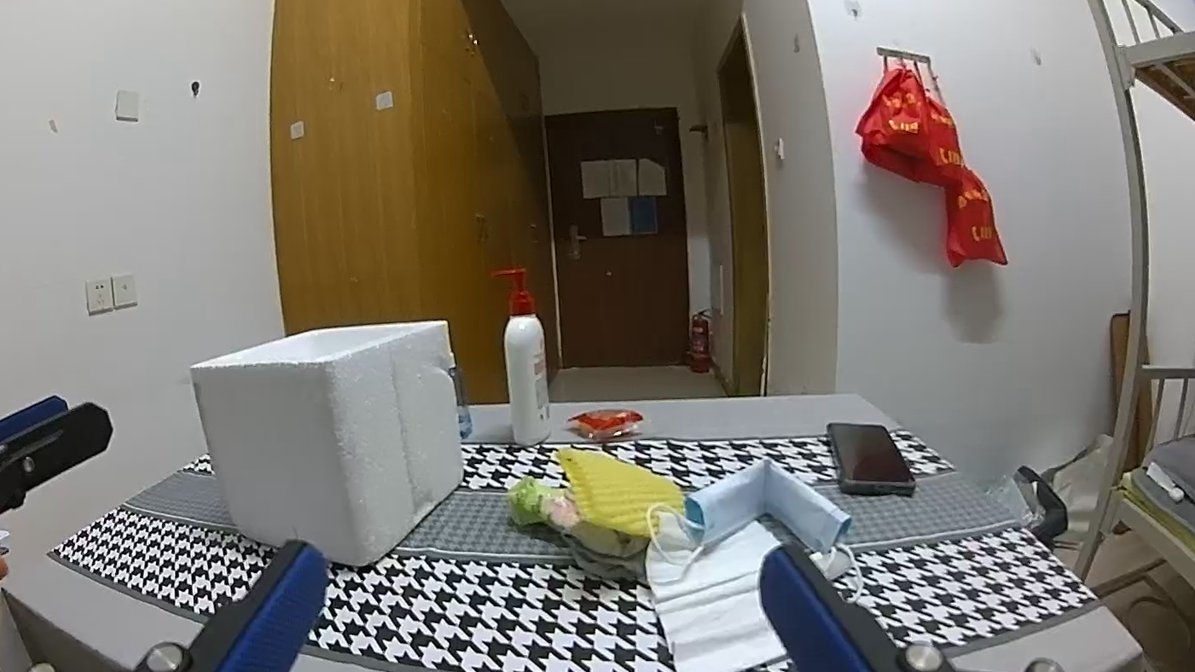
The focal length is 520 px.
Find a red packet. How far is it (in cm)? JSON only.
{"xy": [605, 420], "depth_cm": 60.2}
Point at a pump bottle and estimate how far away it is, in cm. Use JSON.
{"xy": [526, 370], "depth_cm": 58.3}
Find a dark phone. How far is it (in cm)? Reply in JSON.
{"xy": [868, 458], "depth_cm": 45.2}
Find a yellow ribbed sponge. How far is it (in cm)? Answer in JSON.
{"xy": [617, 488], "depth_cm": 33.5}
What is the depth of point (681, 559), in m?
0.34
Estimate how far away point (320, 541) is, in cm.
37.4
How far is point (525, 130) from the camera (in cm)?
318.5
